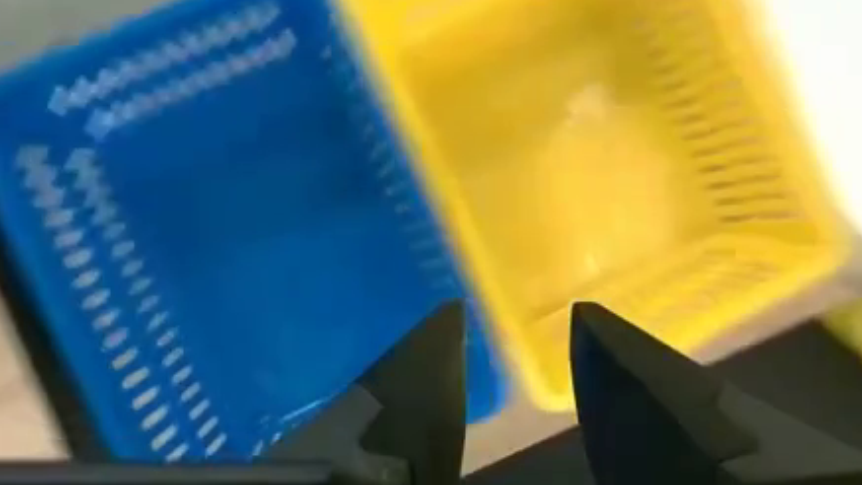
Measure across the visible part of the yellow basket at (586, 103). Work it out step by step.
True size ≈ 11.7 cm
Edge pixels: (433, 195), (757, 47)
Apparent size = √((757 - 433)² + (195 - 47)²) = 356 px
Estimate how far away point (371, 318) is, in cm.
26.7
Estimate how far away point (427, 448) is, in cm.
6.4
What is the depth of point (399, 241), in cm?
27.0
